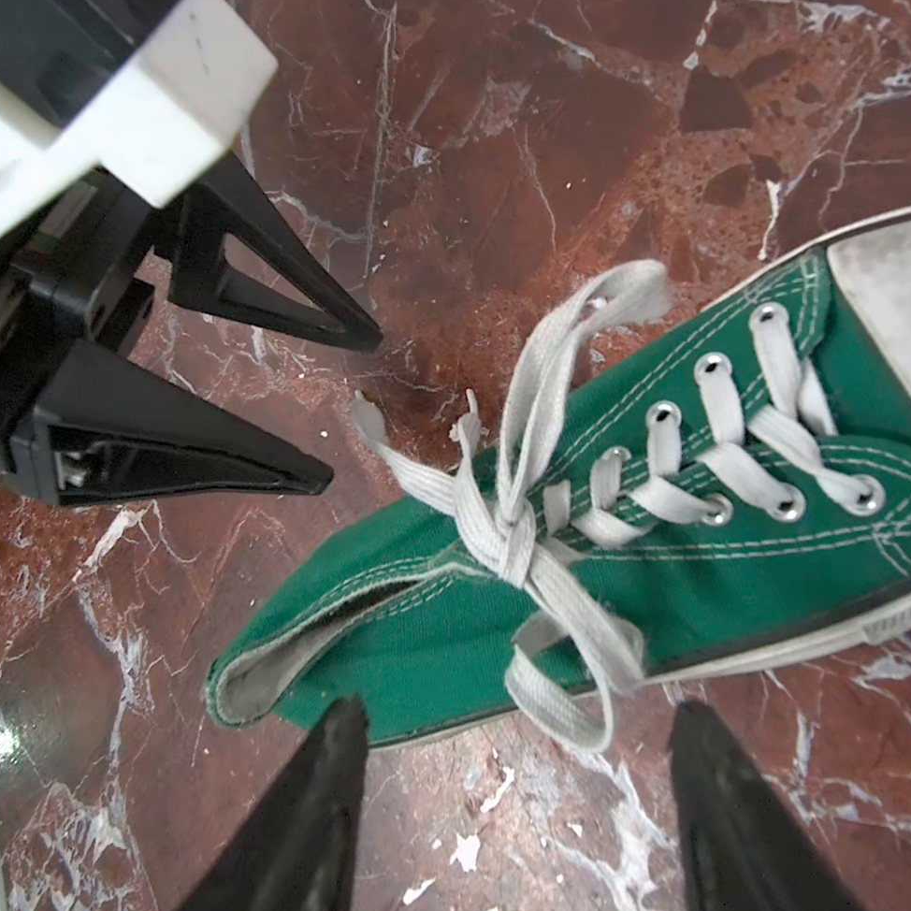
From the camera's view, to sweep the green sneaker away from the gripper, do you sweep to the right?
Yes

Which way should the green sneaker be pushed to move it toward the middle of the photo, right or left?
Left

